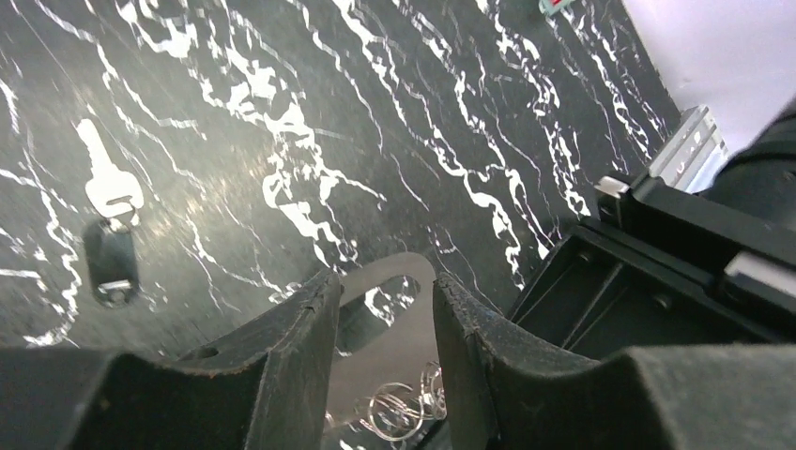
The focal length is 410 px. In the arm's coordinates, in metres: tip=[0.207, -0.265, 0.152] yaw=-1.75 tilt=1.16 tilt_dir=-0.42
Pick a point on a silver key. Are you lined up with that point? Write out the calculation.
Silver key: at (114, 192)
Going straight down, the gripper lands at: (285, 294)
Error right in the picture: about -0.101 m
Error up in the picture: about 0.053 m
Picture right, in the arm's axes = (cos(yaw), sin(yaw)) = (cos(-1.75), sin(-1.75)) = (-0.178, -0.984)
Picture up, in the arm's axes = (-sin(yaw), cos(yaw)) = (0.984, -0.178)
Move = error right * picture right + error up * picture up = -0.101 * (-0.178, -0.984) + 0.053 * (0.984, -0.178) = (0.070, 0.090) m
Goal = tip + move = (0.207, -0.265) + (0.070, 0.090) = (0.277, -0.175) m
Length of the move = sqrt(0.070^2 + 0.090^2) = 0.114 m
Lined up (within 0.02 m)? 0.114 >= 0.02, so no
